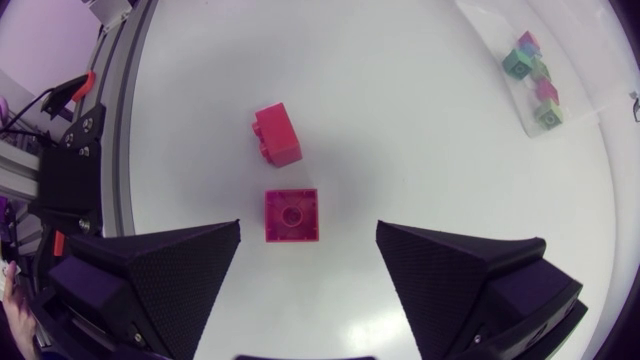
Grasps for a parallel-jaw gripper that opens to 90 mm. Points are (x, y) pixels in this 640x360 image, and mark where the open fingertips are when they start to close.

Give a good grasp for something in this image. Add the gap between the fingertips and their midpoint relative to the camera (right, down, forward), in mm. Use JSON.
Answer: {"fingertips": [[248, 154], [309, 131]], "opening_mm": 46, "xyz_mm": [-23, -18, 160]}

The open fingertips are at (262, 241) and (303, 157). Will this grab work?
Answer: No

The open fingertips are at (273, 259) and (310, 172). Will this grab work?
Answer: Yes

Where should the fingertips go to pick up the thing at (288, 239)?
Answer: [[254, 217], [335, 215]]

